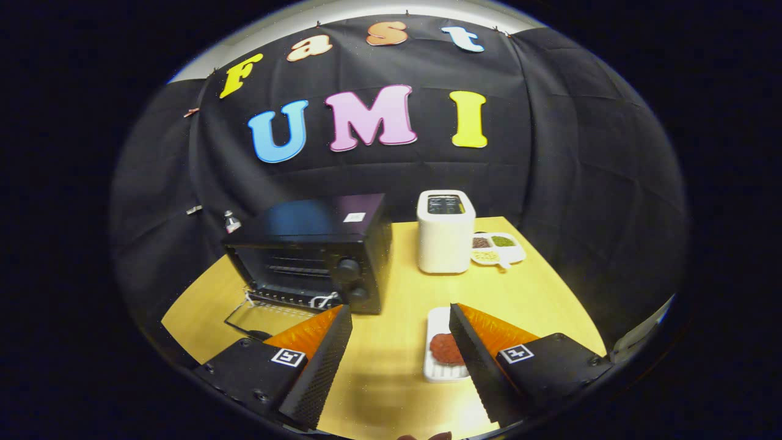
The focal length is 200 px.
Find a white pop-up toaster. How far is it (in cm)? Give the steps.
Pixel: (446, 211)
Opposite edges: (418, 231), (473, 231)
Span in the image = 473 - 418 = 55 px
Actual span ≈ 11.4 cm
Distance from the camera = focal length * actual span / span in the image = 200 * 11.4 / 55 = 41.5 cm
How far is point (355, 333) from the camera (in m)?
0.30
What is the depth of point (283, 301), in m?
0.33
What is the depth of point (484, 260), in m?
0.45
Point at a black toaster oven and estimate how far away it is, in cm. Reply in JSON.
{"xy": [310, 272], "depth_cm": 41.0}
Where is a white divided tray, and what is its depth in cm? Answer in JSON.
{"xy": [441, 373], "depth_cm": 18.0}
